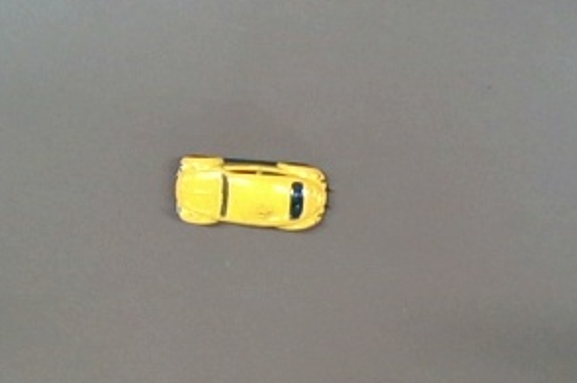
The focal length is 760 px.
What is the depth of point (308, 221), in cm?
52.7
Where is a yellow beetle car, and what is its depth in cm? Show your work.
Location: (282, 196)
Endpoints: (176, 188), (326, 198)
Apparent size = √((326 − 176)² + (198 − 188)²) = 150 px
Actual size ≈ 10.4 cm
Depth = focal length × actual size / apparent size = 760 × 10.4 / 150 = 52.7 cm
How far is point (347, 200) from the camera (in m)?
0.55
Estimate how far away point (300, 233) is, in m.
0.55
